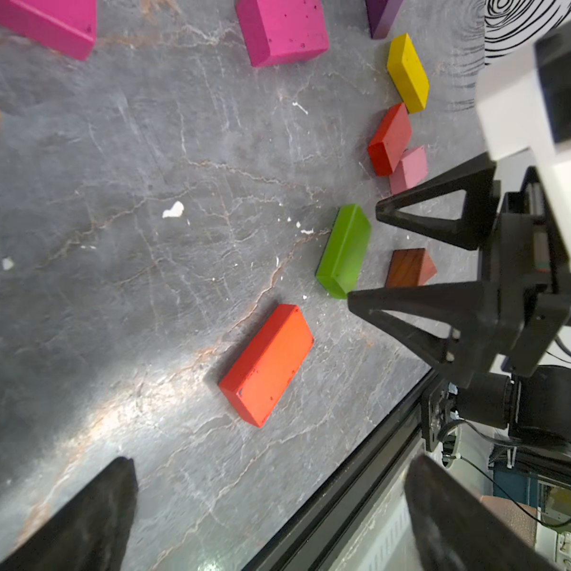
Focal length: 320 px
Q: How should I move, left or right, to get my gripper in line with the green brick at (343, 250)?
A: right
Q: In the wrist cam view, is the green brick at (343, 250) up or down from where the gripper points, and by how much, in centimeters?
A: up: 1.0 centimetres
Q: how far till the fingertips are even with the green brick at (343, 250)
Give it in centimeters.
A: roughly 14.6 centimetres
